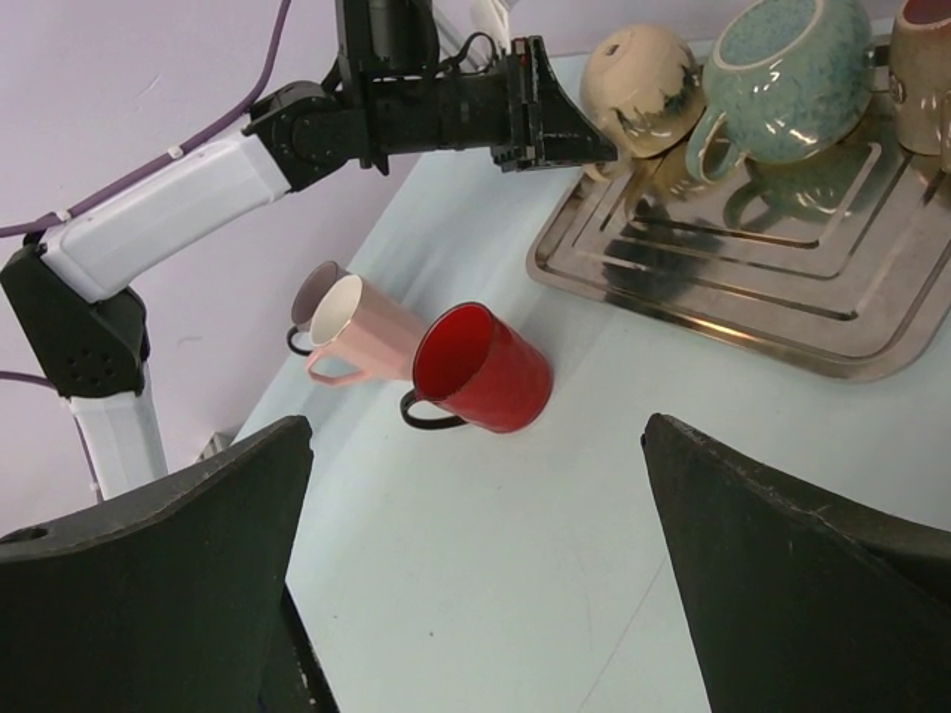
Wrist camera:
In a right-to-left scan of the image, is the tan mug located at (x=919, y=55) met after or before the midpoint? before
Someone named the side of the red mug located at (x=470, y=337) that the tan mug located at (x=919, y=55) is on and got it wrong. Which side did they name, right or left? left
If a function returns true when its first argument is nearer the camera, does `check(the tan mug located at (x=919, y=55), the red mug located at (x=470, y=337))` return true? yes
